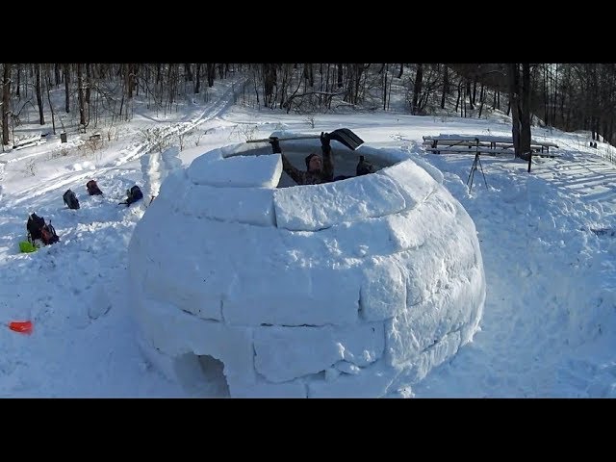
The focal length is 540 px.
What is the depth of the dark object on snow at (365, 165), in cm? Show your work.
Opposite edges: (361, 155), (361, 175)
Real size ≈ 26.1 cm
Size in the image = 175 − 155 = 20 px
Distance = focal length × real size ÷ size in the image = 540 × 26.1 ÷ 20 = 704.7 cm
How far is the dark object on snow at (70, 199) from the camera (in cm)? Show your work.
Opposite edges: (67, 189), (77, 209)
Real size ≈ 39.8 cm
Size in the image = √((77 − 67)² + (209 − 189)²) = 22 px
Distance = focal length × real size ÷ size in the image = 540 × 39.8 ÷ 22 = 976.9 cm
